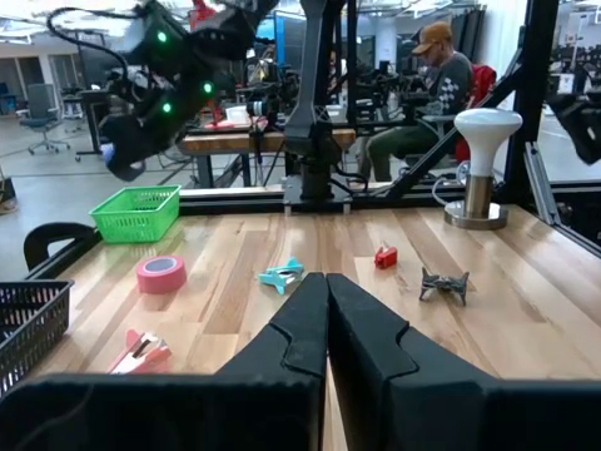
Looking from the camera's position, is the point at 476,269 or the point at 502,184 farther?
the point at 502,184

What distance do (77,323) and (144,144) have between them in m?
0.229

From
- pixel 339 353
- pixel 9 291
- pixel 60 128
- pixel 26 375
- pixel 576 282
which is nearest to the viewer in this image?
pixel 339 353

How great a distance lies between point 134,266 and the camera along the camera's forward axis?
57.6 cm

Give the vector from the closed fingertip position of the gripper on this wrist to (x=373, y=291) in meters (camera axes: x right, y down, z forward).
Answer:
(0.081, 0.059, 0.381)

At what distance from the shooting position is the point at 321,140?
0.716m

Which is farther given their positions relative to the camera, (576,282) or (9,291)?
(576,282)

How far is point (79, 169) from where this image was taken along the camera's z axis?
4060 millimetres

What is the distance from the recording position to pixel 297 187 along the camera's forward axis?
83.4cm

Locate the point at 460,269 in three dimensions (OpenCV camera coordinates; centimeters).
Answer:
(20.8, 5.8, 53.3)

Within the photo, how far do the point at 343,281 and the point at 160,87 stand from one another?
0.511 m

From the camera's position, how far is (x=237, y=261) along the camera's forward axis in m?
0.584

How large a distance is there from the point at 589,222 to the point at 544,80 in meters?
0.293

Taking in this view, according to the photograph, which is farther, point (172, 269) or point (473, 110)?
point (473, 110)

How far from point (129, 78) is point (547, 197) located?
673mm

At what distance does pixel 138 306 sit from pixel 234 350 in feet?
0.502

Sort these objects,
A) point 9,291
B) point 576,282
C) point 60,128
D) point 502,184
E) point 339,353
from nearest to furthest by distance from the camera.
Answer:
point 339,353
point 9,291
point 576,282
point 502,184
point 60,128

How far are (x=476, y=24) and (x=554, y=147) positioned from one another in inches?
48.13

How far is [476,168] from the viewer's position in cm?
65.6

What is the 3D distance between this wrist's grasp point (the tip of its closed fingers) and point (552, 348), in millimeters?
367

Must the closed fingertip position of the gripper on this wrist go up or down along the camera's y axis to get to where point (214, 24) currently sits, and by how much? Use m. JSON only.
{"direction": "up", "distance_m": 0.281}

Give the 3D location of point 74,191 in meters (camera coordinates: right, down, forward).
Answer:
(-2.090, -0.318, 3.669)

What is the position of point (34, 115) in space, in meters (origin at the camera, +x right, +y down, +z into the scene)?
(-2.869, -1.181, 4.257)

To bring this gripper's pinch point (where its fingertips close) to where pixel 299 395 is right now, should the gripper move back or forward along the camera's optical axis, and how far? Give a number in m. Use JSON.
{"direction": "back", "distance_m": 0.074}

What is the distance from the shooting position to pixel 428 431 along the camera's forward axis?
1.80 inches

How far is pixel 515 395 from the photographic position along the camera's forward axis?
35 mm

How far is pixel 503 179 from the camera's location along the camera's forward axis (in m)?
0.762
